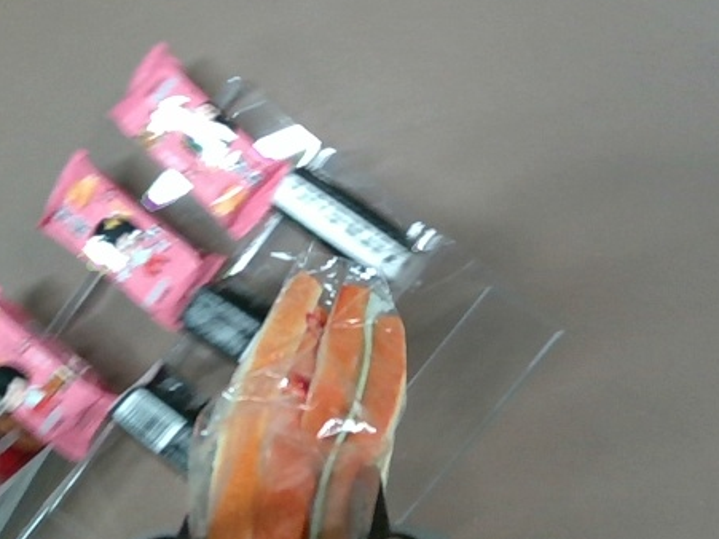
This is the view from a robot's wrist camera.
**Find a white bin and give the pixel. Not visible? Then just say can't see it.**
can't see it

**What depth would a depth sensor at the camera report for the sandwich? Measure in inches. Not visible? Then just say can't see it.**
5.2 inches

